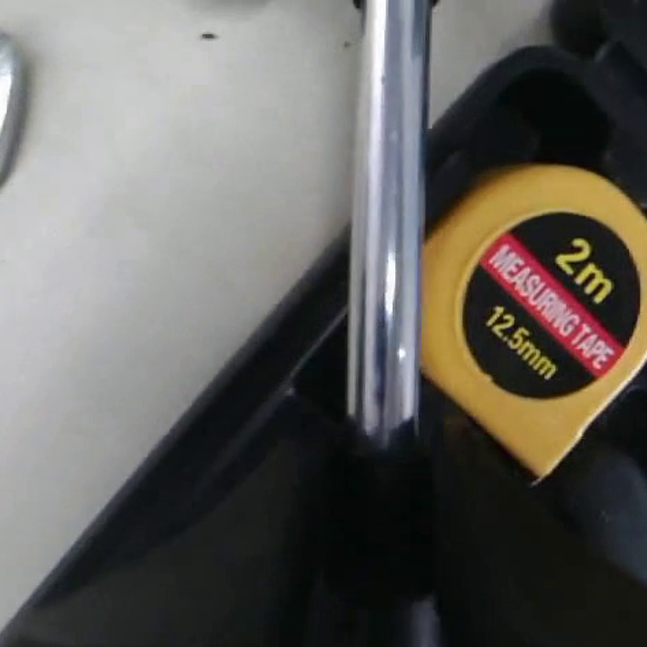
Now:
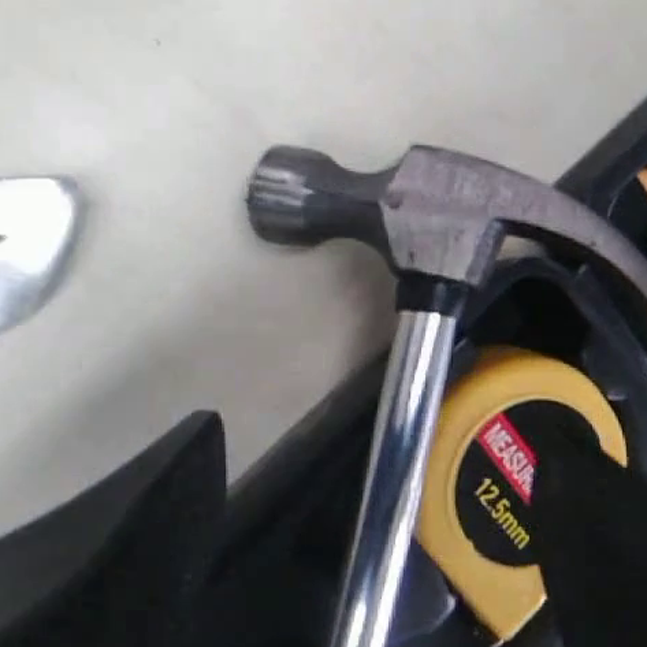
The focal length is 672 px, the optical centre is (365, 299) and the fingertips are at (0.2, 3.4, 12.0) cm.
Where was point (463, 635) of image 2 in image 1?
[504, 476]
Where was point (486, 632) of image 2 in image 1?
[524, 471]
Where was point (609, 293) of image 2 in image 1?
[637, 77]
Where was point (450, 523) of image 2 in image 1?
[463, 358]
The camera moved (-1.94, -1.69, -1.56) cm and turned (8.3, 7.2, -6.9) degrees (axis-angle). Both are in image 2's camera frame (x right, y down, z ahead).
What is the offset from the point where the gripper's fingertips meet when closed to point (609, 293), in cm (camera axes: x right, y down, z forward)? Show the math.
Match in image 1: (637, 77)
Lens distortion: small
Without the rotation = (637, 77) rotated by (-8.3, -7.2, 6.9) degrees = (553, 214)
Disparity in y = 214 − 293 = -79 px
Pixels from centre = 214 − 299 = -85 px
Depth = (focal length × move down − pixels from centre × move ahead) / disparity = (672 × (-1.69) − (-85) × (-1.56)) / (-79) = (-1135.68 − 132.6) / (-79) = -1268.28 / (-79) = 16.1 cm
Right of the camera = (x − centre x) × depth / focal length = (609 − 365) × 16.1 / 672 = 5.8 cm
Down from the camera = (y − centre y) × depth / focal length = (293 − 299) × 16.1 / 672 = -0.1 cm
Offset = (right, down, depth) − fingertips = (5.8, -0.1, 16.1) − (0.2, 3.4, 12.0) = (5.6, -3.5, 4.1) cm
If I closed now, would that point be between the fingertips? no
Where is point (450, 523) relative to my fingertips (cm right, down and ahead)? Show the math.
Match in image 1: (463, 358)
Lens distortion: small
Without the rotation = (463, 358) rotated by (-8.3, -7.2, 6.9) degrees = (365, 463)
Disparity in x = 365 − 450 = -85 px
Pixels from centre = 365 − 365 = 0 px
Depth = (focal length × move right − pixels from centre × move ahead) / disparity = (672 × (-1.94) − 0 × (-1.56)) / (-85) = (-1303.68 − 0) / (-85) = -1303.68 / (-85) = 15.3 cm
Right of the camera = (x − centre x) × depth / focal length = (450 − 365) × 15.3 / 672 = 1.9 cm
Down from the camera = (y − centre y) × depth / focal length = (523 − 299) × 15.3 / 672 = 5.1 cm
Offset = (right, down, depth) − fingertips = (1.9, 5.1, 15.3) − (0.2, 3.4, 12.0) = (1.7, 1.7, 3.3) cm
If I closed now, would that point be between the fingertips? no
